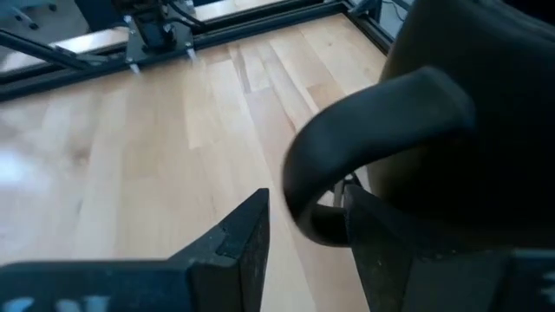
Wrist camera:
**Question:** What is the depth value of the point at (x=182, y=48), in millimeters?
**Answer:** It's about 523 millimeters away.

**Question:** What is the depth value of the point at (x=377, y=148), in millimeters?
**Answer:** It's about 78 millimeters away.

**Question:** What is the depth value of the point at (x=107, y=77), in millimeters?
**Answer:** It's about 530 millimeters away.

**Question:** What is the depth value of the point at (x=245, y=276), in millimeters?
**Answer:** It's about 66 millimeters away.

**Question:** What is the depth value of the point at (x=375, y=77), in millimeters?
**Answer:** It's about 444 millimeters away.

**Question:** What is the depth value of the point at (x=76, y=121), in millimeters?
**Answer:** It's about 460 millimeters away.

